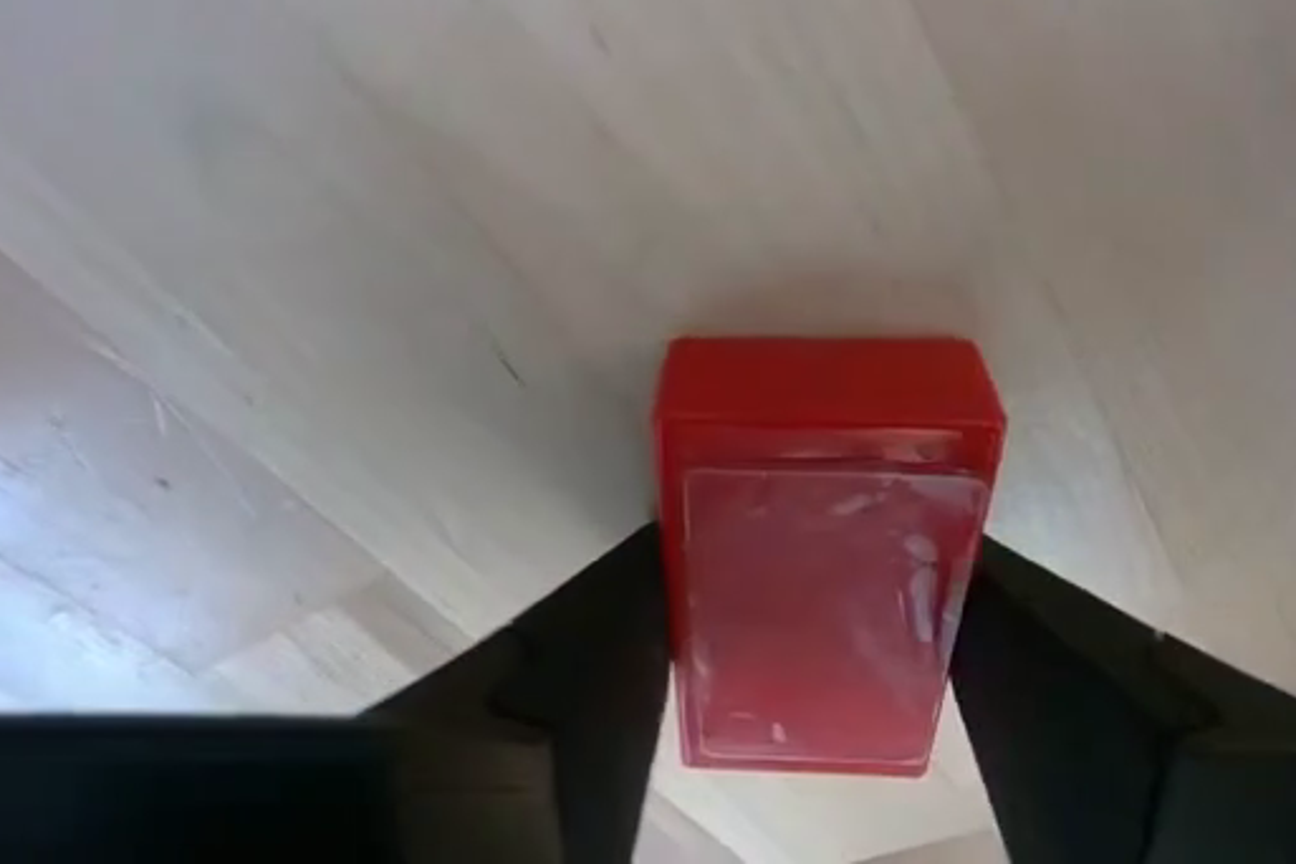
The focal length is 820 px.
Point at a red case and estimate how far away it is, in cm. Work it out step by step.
Pixel: (824, 549)
Edge pixels: (663, 557), (978, 557)
Size in the image = 978 - 663 = 315 px
Actual size ≈ 3.4 cm
Distance = focal length × actual size / size in the image = 820 × 3.4 / 315 = 8.9 cm
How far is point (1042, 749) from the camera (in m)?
0.076
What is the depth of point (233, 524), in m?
0.116
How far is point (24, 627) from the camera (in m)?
0.132
